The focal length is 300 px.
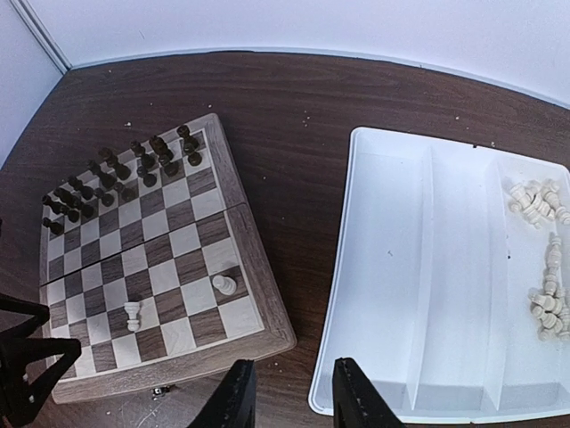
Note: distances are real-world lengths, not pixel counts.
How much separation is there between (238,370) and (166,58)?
563 millimetres

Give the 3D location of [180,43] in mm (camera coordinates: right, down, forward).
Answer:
(-209, -322, 494)

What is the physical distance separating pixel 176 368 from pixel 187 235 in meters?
0.13

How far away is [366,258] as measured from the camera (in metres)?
0.28

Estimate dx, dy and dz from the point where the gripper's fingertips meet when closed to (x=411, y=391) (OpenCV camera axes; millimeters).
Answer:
(99, 93, 112)

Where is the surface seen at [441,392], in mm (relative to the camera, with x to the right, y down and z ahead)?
(136, 163, 214)

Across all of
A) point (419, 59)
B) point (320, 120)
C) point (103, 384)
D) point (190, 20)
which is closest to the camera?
point (103, 384)

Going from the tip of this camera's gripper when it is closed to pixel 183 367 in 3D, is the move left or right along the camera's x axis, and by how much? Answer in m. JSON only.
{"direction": "left", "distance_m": 0.095}

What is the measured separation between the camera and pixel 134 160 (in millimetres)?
344

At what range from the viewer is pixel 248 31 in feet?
1.46

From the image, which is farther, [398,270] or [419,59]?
[419,59]

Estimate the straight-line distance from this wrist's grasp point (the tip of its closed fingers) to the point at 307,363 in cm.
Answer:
17.5

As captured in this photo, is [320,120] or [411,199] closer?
[411,199]

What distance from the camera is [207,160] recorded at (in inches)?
12.82

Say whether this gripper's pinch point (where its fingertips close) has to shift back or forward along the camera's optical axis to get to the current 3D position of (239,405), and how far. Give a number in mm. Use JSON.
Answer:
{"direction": "back", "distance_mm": 24}

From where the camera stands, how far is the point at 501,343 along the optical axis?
20.5 centimetres

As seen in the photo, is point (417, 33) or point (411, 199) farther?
point (417, 33)

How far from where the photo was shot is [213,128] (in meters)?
0.35

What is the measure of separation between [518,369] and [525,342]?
28 mm

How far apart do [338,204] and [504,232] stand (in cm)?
17.4

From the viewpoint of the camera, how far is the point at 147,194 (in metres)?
0.32

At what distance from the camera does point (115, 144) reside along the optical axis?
0.40 metres

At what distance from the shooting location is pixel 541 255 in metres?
0.25

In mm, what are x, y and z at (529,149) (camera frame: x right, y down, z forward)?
(325, -84, 314)

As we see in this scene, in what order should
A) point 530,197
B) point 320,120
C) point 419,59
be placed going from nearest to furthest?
point 530,197 < point 320,120 < point 419,59

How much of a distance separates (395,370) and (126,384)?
252mm

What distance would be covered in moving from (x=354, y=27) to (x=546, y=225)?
0.38m
